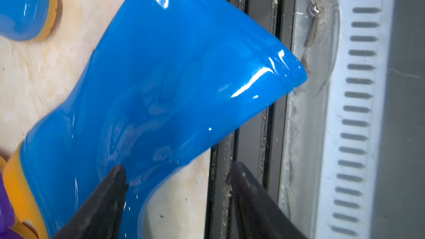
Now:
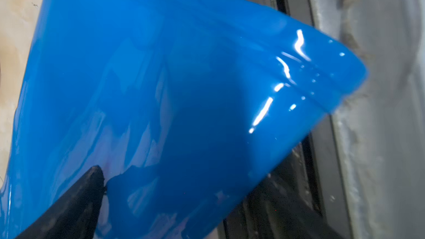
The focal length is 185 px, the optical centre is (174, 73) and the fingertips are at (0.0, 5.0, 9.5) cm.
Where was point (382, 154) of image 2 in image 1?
[304, 119]
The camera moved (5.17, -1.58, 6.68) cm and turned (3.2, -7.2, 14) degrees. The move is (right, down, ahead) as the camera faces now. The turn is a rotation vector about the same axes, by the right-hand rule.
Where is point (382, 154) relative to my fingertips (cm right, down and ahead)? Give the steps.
Same point in image 1: (304, 119)
Lens distortion: small
With the camera's turn undone = (304, 119) rotated by (-3.2, 7.2, -14) degrees = (354, 96)
Shift in y = 96 − 154 = -58 px
Pixels from centre = 96 − 73 = 23 px
Depth = (focal length × move down − pixels from centre × move ahead) / shift = (185 × (-1.58) − 23 × 6.68) / (-58) = (-292.3 − 153.64) / (-58) = -445.94 / (-58) = 7.7 cm
Right of the camera ≈ 8.7 cm
Down from the camera ≈ 3.2 cm
Offset = (right, down, depth) − fingertips = (8.7, 3.2, 7.7) − (0.0, 5.0, 9.5) = (8.7, -1.8, -1.8) cm
Between the fingers? no
